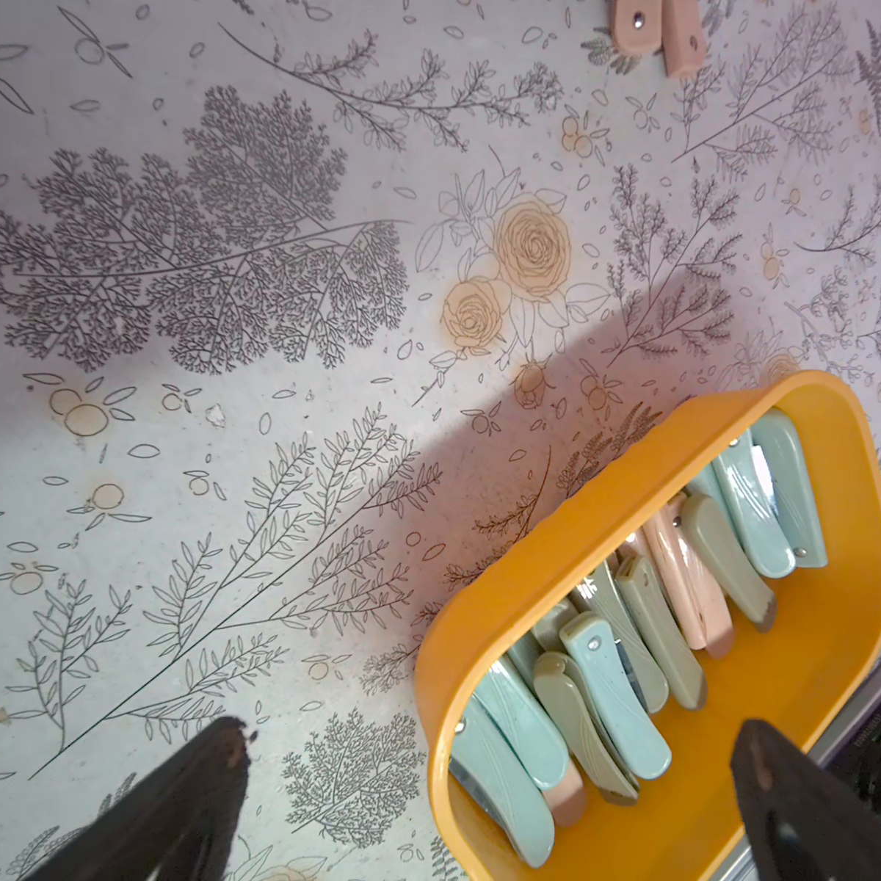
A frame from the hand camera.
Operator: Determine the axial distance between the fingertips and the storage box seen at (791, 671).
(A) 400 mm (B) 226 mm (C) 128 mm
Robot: C
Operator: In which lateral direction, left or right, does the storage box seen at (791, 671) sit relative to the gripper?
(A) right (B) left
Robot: A
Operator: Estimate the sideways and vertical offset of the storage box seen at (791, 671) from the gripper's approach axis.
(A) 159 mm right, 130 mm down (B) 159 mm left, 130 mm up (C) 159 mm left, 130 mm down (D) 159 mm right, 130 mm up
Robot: A
